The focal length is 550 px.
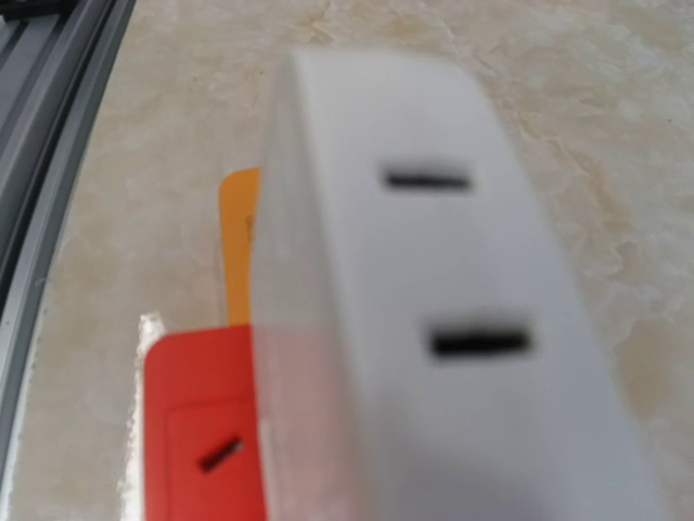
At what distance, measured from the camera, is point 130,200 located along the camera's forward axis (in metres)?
0.231

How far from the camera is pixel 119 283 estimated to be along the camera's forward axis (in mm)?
207

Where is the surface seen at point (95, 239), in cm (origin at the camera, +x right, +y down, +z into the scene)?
(-10.2, -0.9, 21.9)

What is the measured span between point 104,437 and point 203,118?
156 millimetres

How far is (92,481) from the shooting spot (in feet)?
0.536

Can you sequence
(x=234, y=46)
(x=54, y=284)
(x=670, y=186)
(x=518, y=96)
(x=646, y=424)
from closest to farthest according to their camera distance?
1. (x=646, y=424)
2. (x=54, y=284)
3. (x=670, y=186)
4. (x=518, y=96)
5. (x=234, y=46)

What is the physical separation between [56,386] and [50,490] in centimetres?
3.7

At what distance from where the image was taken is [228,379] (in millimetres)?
80

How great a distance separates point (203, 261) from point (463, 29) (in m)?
0.205

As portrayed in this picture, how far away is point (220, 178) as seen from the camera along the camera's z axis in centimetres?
23.7

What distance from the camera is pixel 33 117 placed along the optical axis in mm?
266

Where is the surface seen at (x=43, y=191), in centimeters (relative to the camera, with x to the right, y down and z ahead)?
(-14.7, -3.4, 25.3)

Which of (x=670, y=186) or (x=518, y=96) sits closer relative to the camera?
(x=670, y=186)

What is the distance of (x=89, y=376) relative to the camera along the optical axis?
0.185 meters

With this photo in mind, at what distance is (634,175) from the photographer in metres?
0.238

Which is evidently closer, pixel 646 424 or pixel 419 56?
pixel 646 424

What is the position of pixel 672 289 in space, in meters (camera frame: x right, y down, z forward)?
(0.133, 0.011, 0.202)

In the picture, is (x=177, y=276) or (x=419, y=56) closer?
(x=177, y=276)

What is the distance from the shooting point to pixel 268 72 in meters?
0.281

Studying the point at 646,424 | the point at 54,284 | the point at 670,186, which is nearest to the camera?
the point at 646,424

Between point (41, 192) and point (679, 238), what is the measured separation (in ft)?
0.976

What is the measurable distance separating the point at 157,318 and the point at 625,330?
174mm

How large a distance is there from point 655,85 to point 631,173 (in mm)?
82
